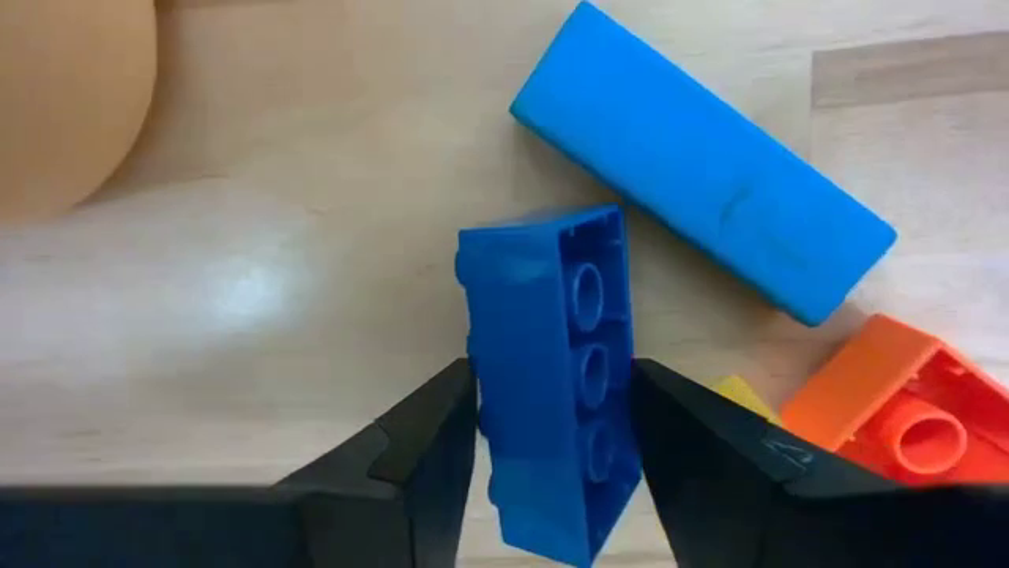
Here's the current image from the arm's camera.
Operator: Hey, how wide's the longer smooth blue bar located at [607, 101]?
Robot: Around 0.9 inches
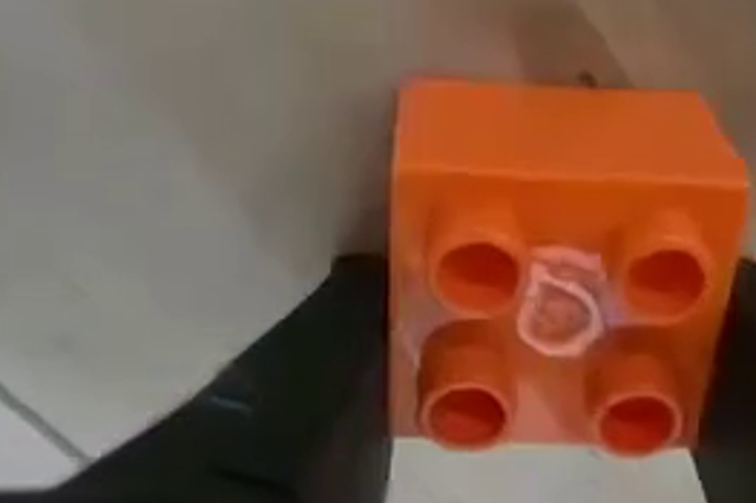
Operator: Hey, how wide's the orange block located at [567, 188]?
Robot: Around 1.2 inches
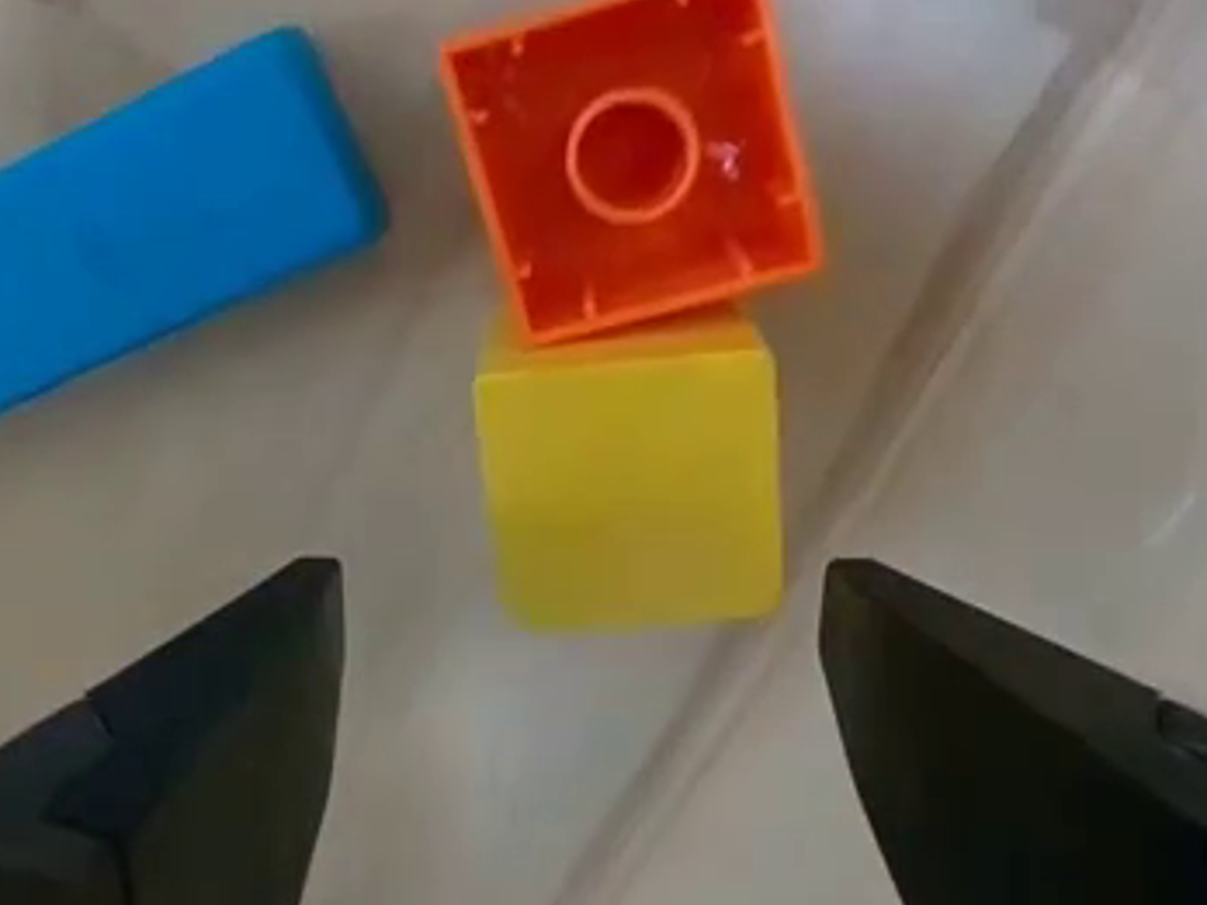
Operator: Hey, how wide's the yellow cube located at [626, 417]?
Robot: Around 1.1 inches
